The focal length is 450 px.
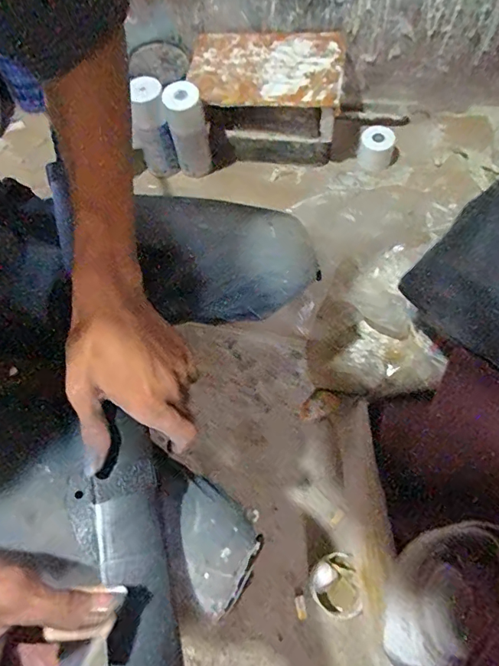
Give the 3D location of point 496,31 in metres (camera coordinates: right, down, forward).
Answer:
(0.434, -0.531, 0.790)

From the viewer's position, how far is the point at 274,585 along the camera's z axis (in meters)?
0.575

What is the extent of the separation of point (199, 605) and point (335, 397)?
405 mm

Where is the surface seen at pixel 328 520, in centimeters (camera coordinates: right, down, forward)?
(10.7, 25.4, 60.9)

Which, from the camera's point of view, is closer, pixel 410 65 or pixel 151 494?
pixel 151 494

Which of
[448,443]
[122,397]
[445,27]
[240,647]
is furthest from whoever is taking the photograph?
[445,27]

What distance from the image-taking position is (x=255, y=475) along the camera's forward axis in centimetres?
64.0

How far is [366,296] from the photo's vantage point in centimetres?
72.9

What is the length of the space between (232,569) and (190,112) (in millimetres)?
702

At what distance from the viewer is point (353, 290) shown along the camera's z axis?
74.2cm

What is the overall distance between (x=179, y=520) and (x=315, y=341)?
423 mm

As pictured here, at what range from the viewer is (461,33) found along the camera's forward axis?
0.792 meters

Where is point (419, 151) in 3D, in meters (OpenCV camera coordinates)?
(0.333, -0.355, 0.882)

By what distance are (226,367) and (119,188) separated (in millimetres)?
402

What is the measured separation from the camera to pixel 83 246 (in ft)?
1.069

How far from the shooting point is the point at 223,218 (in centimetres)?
46.8

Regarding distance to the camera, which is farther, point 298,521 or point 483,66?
point 483,66

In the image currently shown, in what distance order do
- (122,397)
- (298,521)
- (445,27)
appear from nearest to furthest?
(122,397) → (298,521) → (445,27)

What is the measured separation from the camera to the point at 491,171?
82.1 cm

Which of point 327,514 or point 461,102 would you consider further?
point 461,102

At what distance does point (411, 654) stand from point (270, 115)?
81.0 centimetres

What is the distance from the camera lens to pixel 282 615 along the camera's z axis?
56.0 centimetres

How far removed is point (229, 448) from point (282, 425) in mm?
87
